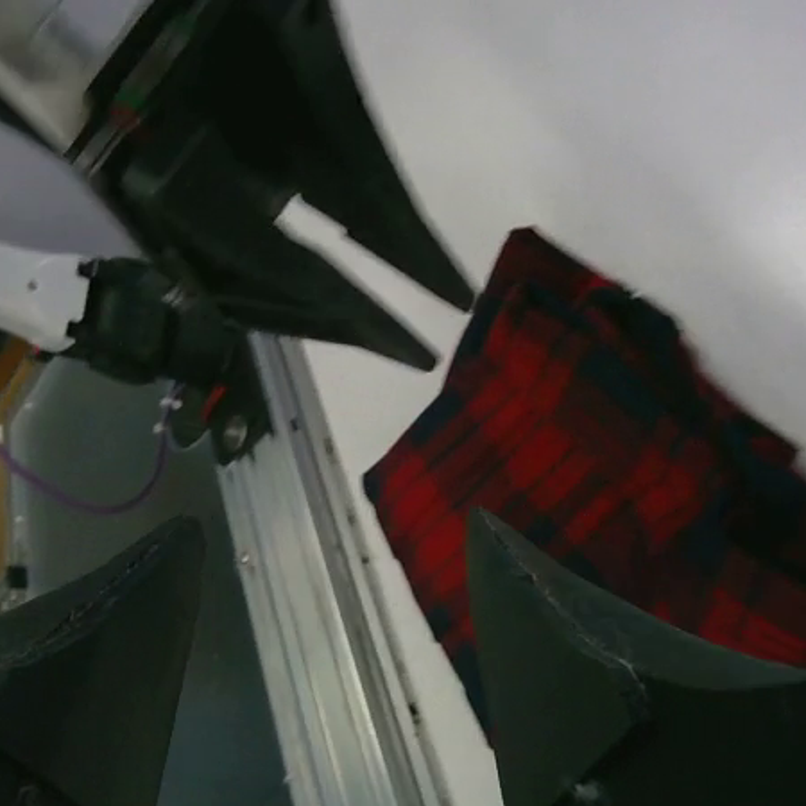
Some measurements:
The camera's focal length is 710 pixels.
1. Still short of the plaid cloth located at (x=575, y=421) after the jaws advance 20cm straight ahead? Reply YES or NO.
NO
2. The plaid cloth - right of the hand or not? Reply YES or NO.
YES
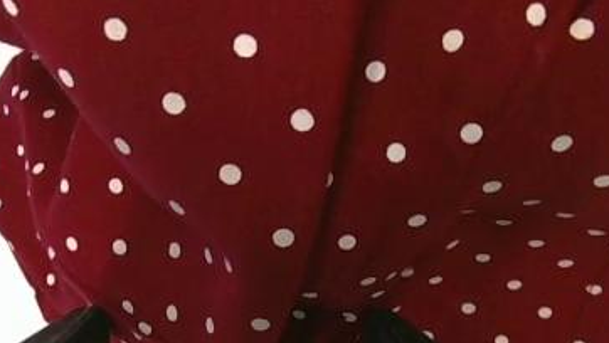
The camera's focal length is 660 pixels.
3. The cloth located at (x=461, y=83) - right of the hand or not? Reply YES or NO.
YES
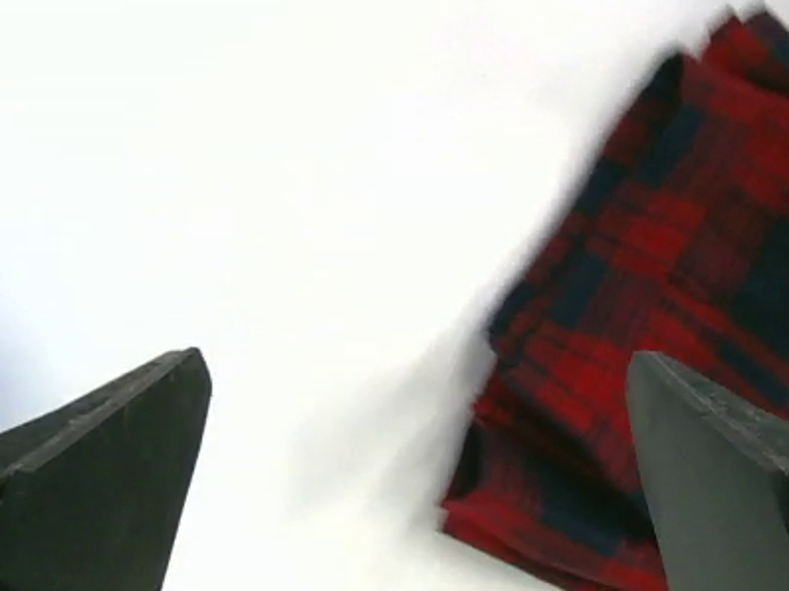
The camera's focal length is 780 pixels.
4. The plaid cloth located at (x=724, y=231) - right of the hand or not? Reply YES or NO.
YES
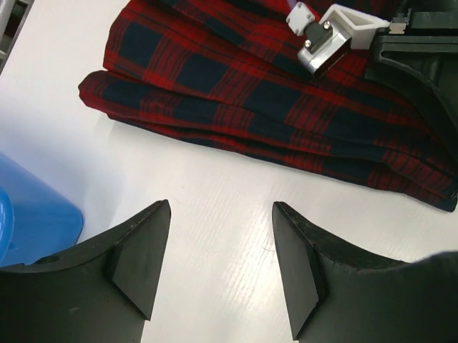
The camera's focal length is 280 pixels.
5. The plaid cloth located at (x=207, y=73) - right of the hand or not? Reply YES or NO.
NO
